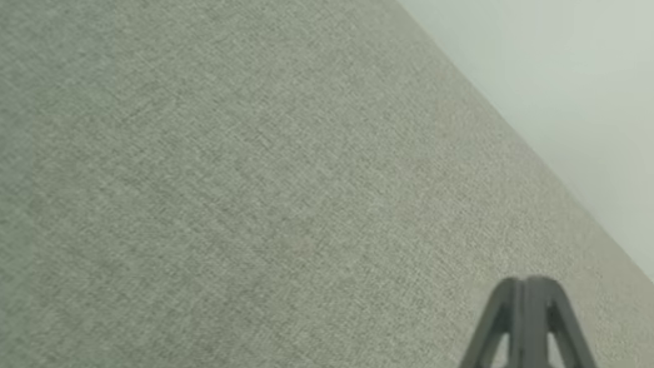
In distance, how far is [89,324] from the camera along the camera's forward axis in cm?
16.2

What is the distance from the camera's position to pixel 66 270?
0.549 feet

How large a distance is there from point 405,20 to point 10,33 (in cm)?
22.1

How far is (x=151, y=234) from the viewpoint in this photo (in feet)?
0.61

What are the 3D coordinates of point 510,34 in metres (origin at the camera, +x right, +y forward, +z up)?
(0.150, 0.502, 0.127)

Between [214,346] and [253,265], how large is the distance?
0.094 ft

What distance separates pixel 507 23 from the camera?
0.50m

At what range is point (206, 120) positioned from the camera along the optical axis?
0.716 feet

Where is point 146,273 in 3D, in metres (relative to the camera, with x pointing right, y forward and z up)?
(-0.046, 0.178, -0.024)

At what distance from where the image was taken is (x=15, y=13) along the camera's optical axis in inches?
8.01

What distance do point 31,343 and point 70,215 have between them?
0.04 m

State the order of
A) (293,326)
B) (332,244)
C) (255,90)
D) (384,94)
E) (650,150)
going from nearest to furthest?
(293,326) < (332,244) < (255,90) < (384,94) < (650,150)

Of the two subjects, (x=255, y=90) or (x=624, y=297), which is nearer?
(x=255, y=90)

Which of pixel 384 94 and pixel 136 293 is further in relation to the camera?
pixel 384 94

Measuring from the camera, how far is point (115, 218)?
0.18m

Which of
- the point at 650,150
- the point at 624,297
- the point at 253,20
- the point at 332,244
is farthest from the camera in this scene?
the point at 650,150

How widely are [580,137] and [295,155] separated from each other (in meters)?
0.37

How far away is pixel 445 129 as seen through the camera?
1.024 feet

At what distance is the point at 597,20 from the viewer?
1.534 feet

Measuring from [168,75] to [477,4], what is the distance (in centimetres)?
34.7

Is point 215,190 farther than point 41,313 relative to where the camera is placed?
Yes

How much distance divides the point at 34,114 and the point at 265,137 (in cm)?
6.8

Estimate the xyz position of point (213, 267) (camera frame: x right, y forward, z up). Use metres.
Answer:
(-0.031, 0.188, -0.024)
